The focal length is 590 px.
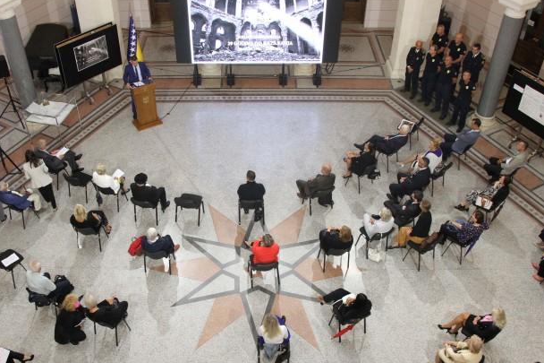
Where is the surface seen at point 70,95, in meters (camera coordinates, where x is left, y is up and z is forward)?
(4.60, 1.96, 13.27)

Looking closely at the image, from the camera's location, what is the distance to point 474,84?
464 inches

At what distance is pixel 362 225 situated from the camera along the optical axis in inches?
397

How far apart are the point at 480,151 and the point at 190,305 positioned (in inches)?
261

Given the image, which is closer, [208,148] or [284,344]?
[284,344]

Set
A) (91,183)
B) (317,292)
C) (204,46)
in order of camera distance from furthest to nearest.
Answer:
1. (204,46)
2. (91,183)
3. (317,292)

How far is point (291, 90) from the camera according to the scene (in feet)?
44.8

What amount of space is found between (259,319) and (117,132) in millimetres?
5625

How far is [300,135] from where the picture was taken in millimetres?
12241

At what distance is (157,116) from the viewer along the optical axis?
12643 millimetres

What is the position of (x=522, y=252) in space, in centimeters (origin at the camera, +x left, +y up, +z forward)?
(-407, -115, 984)

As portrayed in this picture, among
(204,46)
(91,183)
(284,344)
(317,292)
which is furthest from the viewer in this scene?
(204,46)

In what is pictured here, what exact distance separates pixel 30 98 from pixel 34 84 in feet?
3.99

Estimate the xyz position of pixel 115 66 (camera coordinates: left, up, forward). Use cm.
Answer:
(351, 258, 1314)

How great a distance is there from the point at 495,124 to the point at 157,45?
842 centimetres

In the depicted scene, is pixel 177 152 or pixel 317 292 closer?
pixel 317 292

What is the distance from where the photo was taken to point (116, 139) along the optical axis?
12045mm

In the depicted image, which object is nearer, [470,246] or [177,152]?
[470,246]

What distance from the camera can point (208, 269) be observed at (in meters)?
9.34

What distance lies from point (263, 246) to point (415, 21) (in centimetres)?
736

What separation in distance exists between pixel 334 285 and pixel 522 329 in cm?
275

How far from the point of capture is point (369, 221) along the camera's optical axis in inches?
361

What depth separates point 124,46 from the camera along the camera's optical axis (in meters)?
14.6
